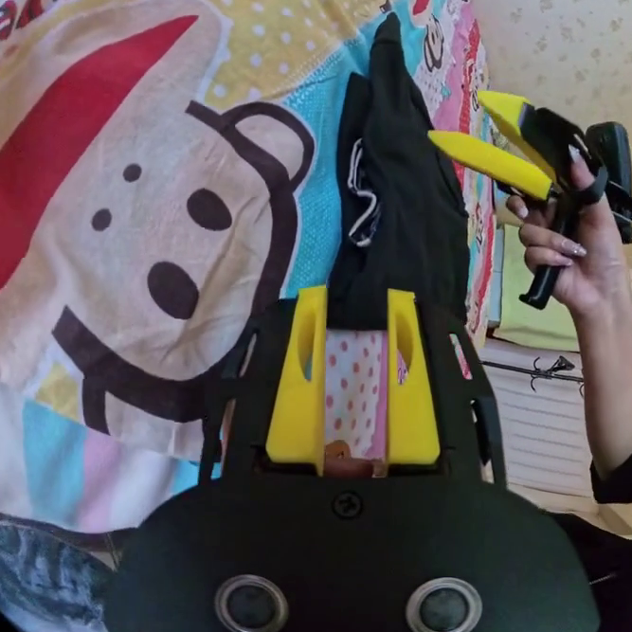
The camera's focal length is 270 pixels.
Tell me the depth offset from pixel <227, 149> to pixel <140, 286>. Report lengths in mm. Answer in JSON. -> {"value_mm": -21}
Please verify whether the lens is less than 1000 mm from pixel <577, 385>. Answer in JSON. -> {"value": false}
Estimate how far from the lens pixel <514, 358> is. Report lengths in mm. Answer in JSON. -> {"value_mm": 1886}
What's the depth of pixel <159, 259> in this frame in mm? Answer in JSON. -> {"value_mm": 98}
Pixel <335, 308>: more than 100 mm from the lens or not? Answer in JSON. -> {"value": true}
